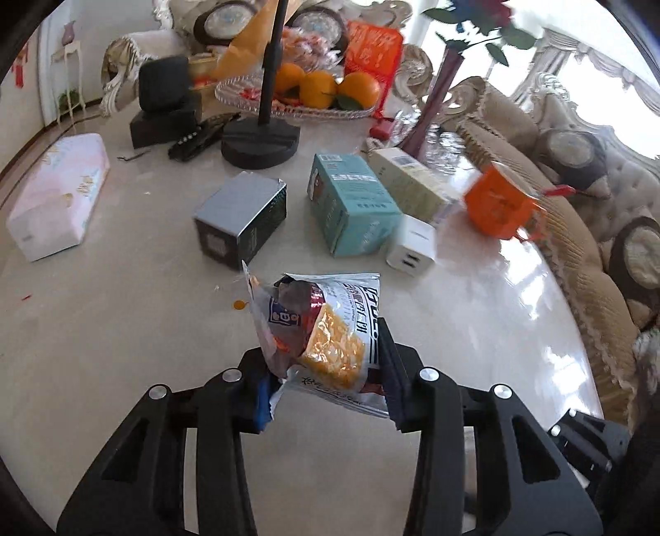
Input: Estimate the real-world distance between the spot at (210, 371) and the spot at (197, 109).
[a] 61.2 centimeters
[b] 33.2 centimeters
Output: [b]
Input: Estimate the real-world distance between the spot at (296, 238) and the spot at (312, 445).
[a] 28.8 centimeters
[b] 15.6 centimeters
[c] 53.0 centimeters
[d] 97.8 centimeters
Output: [b]
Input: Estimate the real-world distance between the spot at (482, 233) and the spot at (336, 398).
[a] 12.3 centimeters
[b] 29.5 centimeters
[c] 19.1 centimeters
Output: [b]
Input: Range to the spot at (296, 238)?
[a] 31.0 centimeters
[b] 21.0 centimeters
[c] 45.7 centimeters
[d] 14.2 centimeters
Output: [b]
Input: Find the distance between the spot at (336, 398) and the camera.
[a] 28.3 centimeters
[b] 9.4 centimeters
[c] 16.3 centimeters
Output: [b]
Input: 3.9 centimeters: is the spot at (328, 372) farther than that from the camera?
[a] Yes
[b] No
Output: [a]
